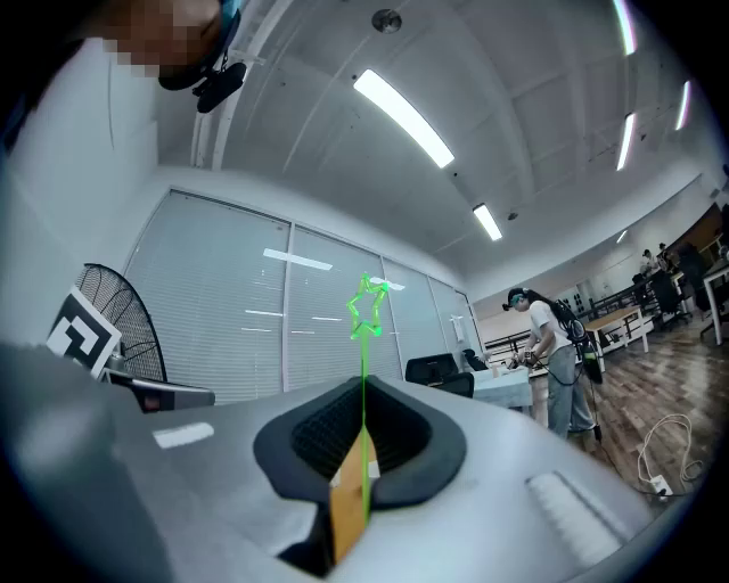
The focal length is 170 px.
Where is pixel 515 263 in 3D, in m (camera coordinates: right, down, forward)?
(3.524, -0.661, 3.253)

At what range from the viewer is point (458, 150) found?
204.5 centimetres

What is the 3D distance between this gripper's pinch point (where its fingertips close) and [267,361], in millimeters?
1065

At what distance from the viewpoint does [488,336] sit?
14.609 feet

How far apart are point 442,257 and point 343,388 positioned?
4134 millimetres

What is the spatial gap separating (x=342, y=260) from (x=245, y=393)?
132.3 centimetres

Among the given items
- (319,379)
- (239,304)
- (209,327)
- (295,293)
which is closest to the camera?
(209,327)

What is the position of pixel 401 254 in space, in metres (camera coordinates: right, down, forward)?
(0.546, -0.554, 2.490)

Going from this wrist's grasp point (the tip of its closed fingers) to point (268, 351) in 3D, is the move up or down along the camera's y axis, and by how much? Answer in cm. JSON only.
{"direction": "down", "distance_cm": 31.2}

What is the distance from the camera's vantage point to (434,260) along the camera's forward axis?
333.0cm

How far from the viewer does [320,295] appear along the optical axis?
1340 millimetres

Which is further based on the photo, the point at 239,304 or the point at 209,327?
the point at 239,304

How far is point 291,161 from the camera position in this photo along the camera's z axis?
172.0cm

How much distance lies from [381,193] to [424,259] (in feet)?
4.476

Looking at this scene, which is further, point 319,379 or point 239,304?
point 319,379

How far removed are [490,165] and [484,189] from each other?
52.5 centimetres

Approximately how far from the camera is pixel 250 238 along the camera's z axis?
1.121 metres

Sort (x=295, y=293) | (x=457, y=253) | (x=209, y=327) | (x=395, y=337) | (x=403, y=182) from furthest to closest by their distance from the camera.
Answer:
(x=457, y=253), (x=403, y=182), (x=395, y=337), (x=295, y=293), (x=209, y=327)

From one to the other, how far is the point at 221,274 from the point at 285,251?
0.515m

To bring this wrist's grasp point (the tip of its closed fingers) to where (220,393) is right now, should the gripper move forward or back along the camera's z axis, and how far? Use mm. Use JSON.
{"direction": "forward", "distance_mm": 575}

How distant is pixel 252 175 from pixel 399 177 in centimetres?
202.6

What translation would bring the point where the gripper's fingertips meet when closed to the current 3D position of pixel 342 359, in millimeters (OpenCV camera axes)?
(-161, 456, 1137)

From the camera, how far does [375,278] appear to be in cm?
186.5

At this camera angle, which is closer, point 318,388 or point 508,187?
point 318,388

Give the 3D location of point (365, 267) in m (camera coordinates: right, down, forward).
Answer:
(0.004, -0.266, 1.831)

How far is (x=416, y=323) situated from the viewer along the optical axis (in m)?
2.042

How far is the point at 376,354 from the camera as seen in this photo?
146.7 cm
